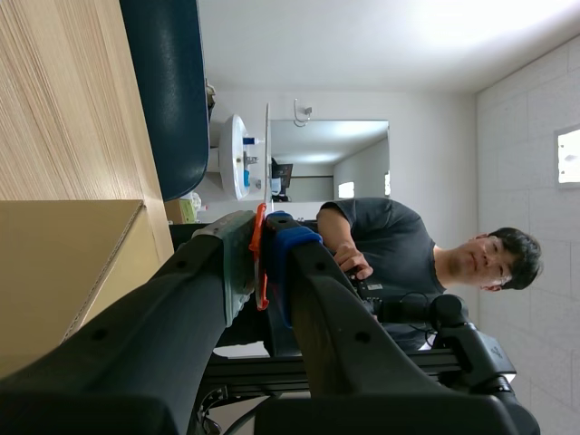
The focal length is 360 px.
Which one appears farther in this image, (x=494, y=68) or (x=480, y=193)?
(x=480, y=193)

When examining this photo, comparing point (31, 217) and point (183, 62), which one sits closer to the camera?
point (31, 217)

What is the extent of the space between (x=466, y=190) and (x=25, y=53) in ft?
9.633

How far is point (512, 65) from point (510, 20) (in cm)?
59.7

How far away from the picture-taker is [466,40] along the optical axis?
6.338 feet

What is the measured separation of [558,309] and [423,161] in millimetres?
1317

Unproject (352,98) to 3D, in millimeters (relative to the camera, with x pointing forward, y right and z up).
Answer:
(2726, 444, 901)

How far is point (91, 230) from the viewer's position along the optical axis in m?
0.174

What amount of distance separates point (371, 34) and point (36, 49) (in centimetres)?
195.4

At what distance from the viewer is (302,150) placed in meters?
3.264

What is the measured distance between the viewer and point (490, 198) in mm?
2602

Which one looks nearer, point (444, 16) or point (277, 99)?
point (444, 16)

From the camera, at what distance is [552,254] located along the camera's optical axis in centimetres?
205.8

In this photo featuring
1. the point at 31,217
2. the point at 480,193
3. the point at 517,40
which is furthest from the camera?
the point at 480,193

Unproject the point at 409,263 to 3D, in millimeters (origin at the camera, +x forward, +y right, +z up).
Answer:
(1149, 369, -155)

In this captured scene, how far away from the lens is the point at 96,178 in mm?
350

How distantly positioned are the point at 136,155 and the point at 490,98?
276.6 cm

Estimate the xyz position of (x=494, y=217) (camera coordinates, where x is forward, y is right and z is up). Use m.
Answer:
(2.562, 1.449, -0.012)

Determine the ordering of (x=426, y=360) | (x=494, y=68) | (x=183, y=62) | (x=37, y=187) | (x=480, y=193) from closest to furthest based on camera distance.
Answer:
1. (x=37, y=187)
2. (x=183, y=62)
3. (x=426, y=360)
4. (x=494, y=68)
5. (x=480, y=193)

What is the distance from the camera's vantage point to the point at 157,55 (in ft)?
1.637

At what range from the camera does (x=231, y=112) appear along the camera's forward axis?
9.026ft

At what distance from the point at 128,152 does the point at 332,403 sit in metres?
0.449

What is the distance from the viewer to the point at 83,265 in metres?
0.155
